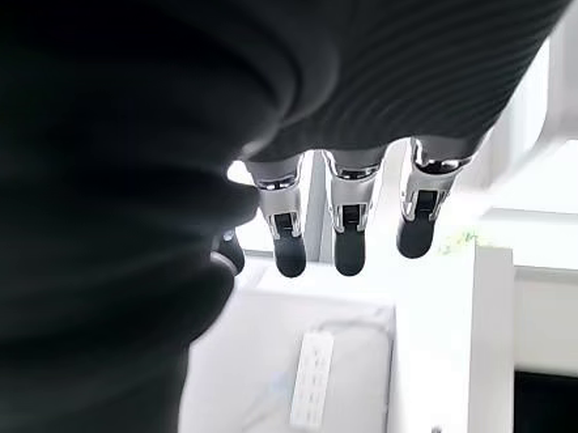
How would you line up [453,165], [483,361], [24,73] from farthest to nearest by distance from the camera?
1. [483,361]
2. [453,165]
3. [24,73]

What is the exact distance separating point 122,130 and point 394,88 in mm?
53

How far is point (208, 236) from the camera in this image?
68mm

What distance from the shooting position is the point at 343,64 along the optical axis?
0.075m

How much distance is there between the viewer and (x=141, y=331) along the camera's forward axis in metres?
0.059

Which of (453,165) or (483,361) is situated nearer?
(453,165)

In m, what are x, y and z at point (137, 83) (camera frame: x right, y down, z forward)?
(-0.018, -0.015, 0.052)

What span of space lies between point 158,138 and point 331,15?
0.104ft

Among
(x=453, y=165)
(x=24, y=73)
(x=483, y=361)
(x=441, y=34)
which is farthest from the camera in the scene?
(x=483, y=361)

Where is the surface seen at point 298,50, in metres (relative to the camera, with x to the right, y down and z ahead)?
(0.002, -0.025, 0.066)

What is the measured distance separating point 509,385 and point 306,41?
0.388 metres

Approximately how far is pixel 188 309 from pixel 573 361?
0.441 meters

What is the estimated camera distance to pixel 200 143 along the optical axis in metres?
0.063

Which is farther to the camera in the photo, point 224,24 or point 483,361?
point 483,361

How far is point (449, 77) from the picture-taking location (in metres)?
0.082

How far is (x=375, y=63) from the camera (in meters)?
0.077

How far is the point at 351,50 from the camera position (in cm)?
7.3

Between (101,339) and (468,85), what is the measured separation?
8.0cm

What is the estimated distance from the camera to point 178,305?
63 millimetres

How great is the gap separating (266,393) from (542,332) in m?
0.681

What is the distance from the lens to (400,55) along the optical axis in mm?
76

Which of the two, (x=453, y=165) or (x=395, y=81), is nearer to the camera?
(x=395, y=81)

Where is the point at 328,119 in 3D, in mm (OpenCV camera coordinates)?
(8, -20, 90)
